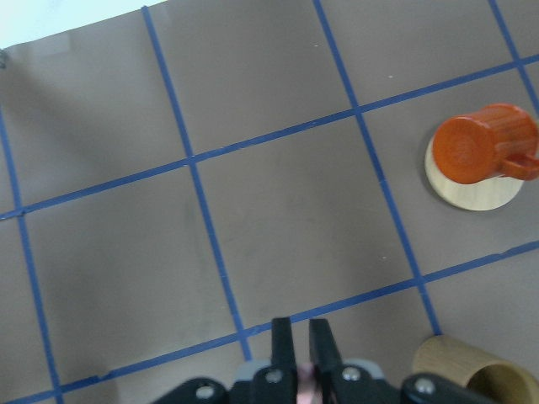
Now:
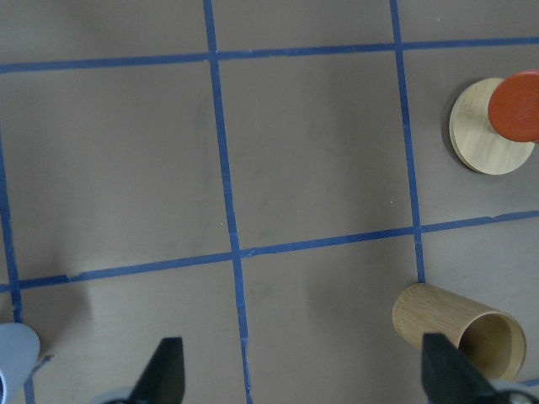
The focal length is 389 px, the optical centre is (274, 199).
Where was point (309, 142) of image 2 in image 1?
[291, 216]
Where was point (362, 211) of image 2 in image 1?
[356, 272]
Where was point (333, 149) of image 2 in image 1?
[314, 218]
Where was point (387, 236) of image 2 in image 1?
[388, 292]
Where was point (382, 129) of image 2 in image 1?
[359, 189]
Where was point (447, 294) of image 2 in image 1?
[454, 345]
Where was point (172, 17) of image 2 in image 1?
[154, 138]
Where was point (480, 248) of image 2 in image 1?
[495, 288]
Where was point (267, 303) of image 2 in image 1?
hidden
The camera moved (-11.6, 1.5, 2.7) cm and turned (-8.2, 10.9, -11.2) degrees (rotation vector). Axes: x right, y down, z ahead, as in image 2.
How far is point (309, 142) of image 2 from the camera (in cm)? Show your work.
Match in image 1: (291, 216)
Lens distortion: small
With the camera's turn undone = (291, 216) rotated by (8.2, -10.9, 11.2) degrees = (219, 156)
Disparity in x = 219 - 309 = -90 px
Pixels from centre = 219 - 274 = -55 px
Depth = (focal length * move right - pixels from centre * move ahead) / disparity = (389 * (-11.6) - (-55) * 2.7) / (-90) = (-4512.4 - (-148.5)) / (-90) = -4363.9 / (-90) = 48.5 cm
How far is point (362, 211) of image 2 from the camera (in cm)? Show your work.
Match in image 1: (356, 272)
Lens distortion: small
With the camera's turn undone = (356, 272) rotated by (8.2, -10.9, 11.2) degrees = (271, 222)
Disparity in x = 271 - 362 = -91 px
Pixels from centre = 271 - 274 = -3 px
Depth = (focal length * move right - pixels from centre * move ahead) / disparity = (389 * (-11.6) - (-3) * 2.7) / (-91) = (-4512.4 - (-8.1)) / (-91) = -4504.3 / (-91) = 49.5 cm
